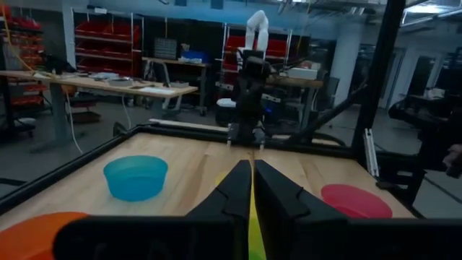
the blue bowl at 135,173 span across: 10 centimeters
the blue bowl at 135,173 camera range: 47 centimeters
